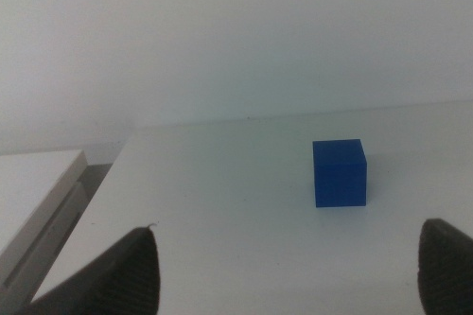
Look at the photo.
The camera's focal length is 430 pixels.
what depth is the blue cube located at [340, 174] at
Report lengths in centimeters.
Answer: About 40.6 cm
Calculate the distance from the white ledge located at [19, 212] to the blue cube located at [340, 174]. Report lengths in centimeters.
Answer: About 35.4 cm
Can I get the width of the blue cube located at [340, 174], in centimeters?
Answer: About 4.9 cm
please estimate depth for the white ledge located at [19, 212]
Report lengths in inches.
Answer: About 18.7 in
